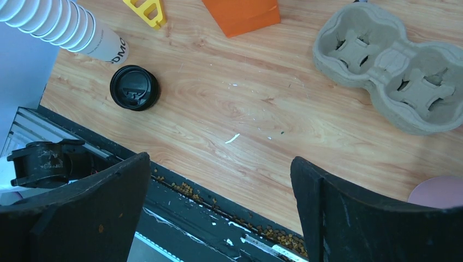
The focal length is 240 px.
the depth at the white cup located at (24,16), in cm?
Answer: 35.1cm
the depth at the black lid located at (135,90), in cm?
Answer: 49.3cm
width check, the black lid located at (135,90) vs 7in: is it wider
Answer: No
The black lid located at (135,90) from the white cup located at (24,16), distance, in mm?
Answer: 201mm
